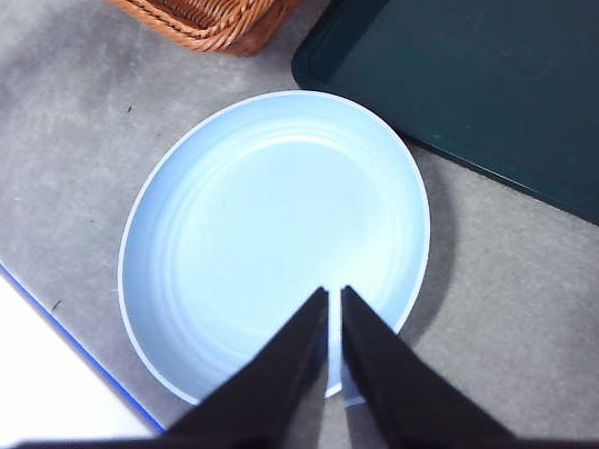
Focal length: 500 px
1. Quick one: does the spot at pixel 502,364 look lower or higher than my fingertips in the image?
lower
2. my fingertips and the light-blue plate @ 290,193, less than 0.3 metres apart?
yes
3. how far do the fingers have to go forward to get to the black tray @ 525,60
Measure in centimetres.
roughly 21.7 centimetres
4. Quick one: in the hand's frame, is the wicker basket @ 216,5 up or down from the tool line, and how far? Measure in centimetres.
up by 5.8 centimetres
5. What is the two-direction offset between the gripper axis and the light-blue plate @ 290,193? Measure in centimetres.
left by 2.8 centimetres, then down by 5.6 centimetres
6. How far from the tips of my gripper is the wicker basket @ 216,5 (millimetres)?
roughly 346 millimetres
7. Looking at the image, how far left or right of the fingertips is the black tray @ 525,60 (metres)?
right by 0.120 metres
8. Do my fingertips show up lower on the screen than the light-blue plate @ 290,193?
yes
